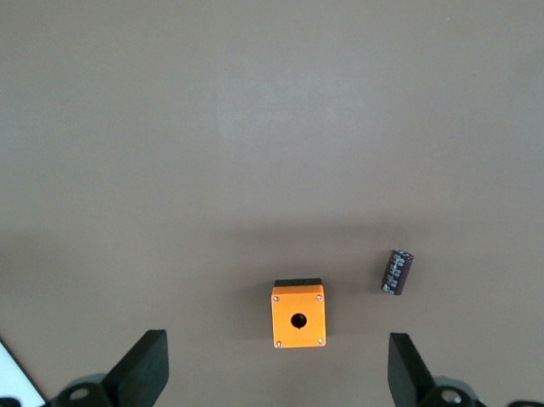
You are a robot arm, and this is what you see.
Question: Lateral shift needed to align the end effector with the orange-capped push button (centimeters)? Reply in plain English.
Answer: To line the gripper up with the orange-capped push button, it needs to move 0.3 centimetres right.

Question: fingertips to the orange-capped push button, forward component along the tool axis only (centimeters)? Reply in plain English.
Answer: The along-axis distance from the fingertips to the orange-capped push button works out to 33.6 centimetres.

